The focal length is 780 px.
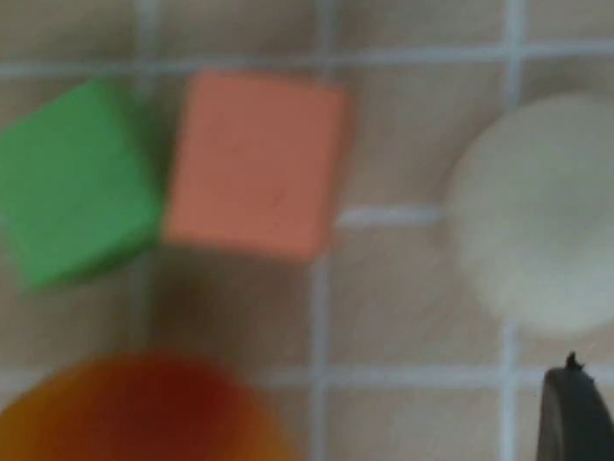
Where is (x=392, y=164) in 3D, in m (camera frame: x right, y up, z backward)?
(0.023, 0.018, -0.208)

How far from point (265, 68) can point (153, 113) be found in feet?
0.11

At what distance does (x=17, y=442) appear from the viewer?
0.478 ft

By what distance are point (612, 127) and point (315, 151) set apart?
6.5 cm

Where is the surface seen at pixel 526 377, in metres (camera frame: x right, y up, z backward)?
(0.057, -0.038, -0.200)

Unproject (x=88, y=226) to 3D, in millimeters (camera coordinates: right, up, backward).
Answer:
(-50, 1, -182)

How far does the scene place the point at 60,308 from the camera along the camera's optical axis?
0.22 meters

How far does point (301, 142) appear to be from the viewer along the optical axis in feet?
0.58

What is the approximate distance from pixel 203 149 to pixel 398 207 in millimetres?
57

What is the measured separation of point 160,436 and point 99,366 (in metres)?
0.03

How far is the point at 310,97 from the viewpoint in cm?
17.5

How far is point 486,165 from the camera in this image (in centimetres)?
17.5

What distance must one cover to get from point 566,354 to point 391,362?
0.04m

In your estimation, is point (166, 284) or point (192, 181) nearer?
point (192, 181)

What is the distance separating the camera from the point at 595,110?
0.17 metres

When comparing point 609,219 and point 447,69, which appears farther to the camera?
point 447,69

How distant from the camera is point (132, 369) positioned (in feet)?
0.53

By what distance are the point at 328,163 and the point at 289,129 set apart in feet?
0.04

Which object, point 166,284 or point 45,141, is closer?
point 45,141

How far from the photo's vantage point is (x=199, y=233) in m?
0.18

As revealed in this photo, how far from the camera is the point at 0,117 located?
0.742ft
